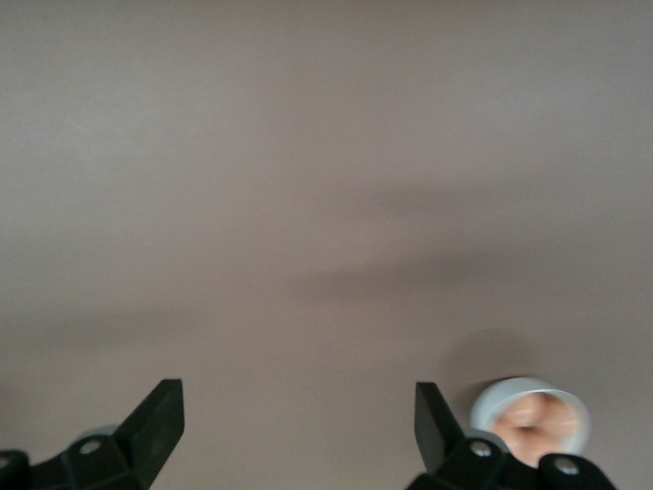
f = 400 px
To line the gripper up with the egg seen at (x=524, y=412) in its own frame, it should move 22.9cm right and 15.4cm down.
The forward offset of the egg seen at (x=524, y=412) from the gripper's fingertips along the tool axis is 25.0cm.
